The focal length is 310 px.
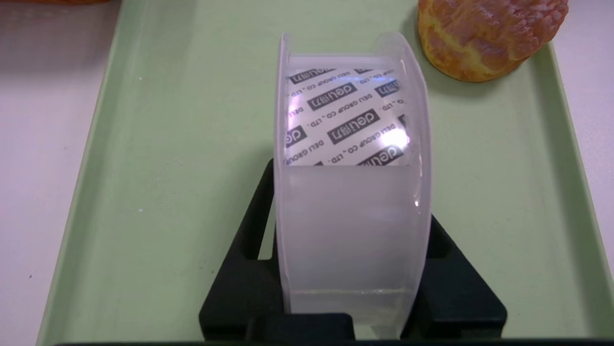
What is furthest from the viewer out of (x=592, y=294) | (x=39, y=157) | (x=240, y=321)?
(x=39, y=157)

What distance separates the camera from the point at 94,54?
0.20 metres

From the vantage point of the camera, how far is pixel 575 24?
0.21 metres

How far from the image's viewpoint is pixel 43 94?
191mm

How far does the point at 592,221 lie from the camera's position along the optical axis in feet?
0.52

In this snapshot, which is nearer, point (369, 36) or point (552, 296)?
point (552, 296)

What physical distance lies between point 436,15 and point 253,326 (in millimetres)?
180

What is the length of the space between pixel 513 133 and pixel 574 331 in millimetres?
108

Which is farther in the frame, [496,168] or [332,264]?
[496,168]

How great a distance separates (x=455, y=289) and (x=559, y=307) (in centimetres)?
12.2

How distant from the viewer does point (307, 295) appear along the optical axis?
0.277 feet

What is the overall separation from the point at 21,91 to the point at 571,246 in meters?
0.33

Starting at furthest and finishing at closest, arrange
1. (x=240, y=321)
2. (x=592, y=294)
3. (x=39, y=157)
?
1. (x=39, y=157)
2. (x=592, y=294)
3. (x=240, y=321)

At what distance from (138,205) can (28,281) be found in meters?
0.07

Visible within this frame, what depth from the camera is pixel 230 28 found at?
0.672ft

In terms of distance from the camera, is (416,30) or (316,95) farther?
(416,30)

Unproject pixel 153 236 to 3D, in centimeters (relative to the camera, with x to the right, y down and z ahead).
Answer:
(-8.2, 3.3, 16.5)

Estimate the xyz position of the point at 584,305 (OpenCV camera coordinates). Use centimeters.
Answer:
(14.1, 6.6, 15.6)

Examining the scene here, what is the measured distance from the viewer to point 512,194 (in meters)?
0.17

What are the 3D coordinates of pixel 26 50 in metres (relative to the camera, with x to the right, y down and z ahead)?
(-0.182, -0.081, 0.199)

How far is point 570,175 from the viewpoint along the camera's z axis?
171mm

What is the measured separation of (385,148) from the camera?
0.09 meters

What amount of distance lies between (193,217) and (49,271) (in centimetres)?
7.8
